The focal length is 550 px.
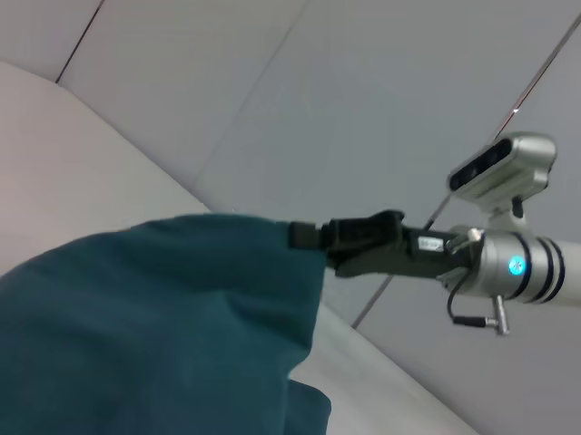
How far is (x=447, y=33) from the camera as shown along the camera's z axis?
843mm

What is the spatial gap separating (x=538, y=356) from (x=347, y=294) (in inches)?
11.05

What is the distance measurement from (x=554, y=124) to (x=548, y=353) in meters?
0.315

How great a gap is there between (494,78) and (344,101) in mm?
228

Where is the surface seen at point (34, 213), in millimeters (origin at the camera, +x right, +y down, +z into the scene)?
(-241, -8, 535)

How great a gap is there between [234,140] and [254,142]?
0.041 metres

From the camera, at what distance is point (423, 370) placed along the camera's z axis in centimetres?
81.4

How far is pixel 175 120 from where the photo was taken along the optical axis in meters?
1.044

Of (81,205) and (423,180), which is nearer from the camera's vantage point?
(81,205)

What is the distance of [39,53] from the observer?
107.7cm

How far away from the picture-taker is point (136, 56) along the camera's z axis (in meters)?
1.083

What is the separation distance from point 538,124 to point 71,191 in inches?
24.64

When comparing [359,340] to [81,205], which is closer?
[81,205]

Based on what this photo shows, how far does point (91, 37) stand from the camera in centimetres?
112.3

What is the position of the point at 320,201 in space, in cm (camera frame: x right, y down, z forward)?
(5.9, -3.2, 91.0)

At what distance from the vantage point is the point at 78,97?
1128 millimetres

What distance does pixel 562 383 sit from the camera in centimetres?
74.4

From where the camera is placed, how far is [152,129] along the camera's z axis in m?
1.063

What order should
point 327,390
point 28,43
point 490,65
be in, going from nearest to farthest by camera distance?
point 327,390 < point 490,65 < point 28,43

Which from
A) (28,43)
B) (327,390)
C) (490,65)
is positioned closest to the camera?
(327,390)

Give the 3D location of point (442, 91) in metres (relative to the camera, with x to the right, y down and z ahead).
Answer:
(0.237, -0.196, 0.840)

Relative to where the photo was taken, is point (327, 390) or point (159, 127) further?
point (159, 127)

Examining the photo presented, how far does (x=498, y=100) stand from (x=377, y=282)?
321 mm
